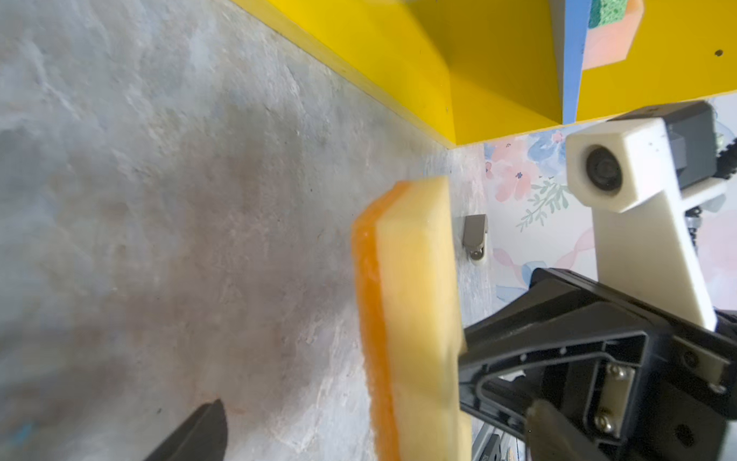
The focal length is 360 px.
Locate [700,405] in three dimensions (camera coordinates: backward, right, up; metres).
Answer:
(-0.135, 0.124, -0.061)

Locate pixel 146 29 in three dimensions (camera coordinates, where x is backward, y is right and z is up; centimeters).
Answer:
(-12.2, -7.5, 6.4)

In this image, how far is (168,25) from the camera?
129 mm

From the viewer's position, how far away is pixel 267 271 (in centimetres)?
16.3

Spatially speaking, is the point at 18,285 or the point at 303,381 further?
the point at 303,381

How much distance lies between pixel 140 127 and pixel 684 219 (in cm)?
20.1

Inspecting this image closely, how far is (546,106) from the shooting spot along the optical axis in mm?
391

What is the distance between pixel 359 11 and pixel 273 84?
10.4 cm

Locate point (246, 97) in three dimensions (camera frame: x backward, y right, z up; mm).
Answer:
(-159, -54, 55)

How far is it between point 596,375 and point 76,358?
0.606ft

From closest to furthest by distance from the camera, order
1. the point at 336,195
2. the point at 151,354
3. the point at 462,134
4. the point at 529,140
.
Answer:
1. the point at 151,354
2. the point at 336,195
3. the point at 462,134
4. the point at 529,140

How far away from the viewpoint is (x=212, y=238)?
138 mm

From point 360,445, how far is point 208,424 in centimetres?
15.7

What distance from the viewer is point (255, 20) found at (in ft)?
0.55

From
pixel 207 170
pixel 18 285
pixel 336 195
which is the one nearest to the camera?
pixel 18 285

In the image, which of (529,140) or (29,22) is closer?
(29,22)

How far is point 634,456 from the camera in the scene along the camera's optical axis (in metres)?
0.15

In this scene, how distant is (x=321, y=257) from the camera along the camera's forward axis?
199mm

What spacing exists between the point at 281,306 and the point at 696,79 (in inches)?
17.08

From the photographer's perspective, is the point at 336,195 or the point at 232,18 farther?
the point at 336,195

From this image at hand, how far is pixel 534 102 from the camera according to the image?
39.7 cm

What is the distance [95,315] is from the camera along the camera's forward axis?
104 millimetres

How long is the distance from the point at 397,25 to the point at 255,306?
0.816ft
